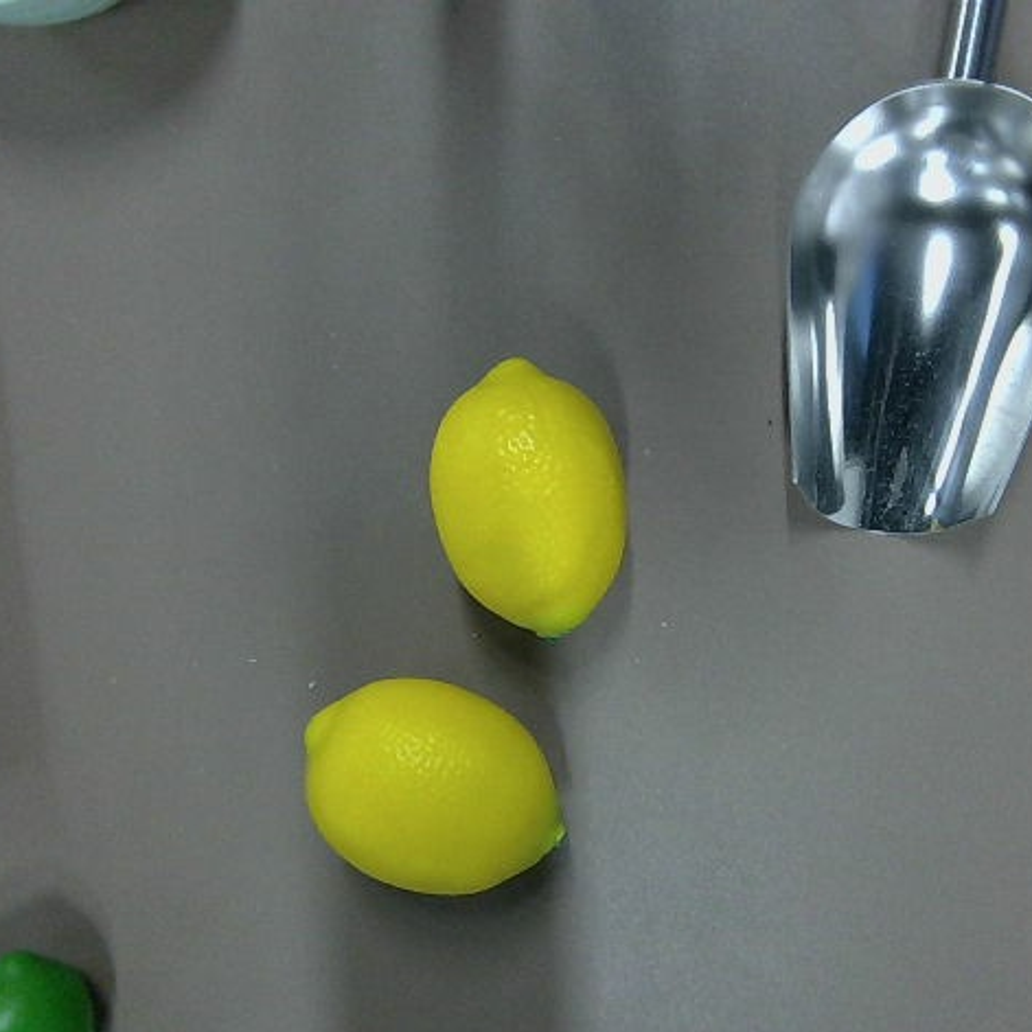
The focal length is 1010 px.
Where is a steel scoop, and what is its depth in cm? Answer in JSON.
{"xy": [945, 220], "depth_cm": 33.3}
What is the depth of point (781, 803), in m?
0.373
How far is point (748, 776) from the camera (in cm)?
37.3
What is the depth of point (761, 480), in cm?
37.1
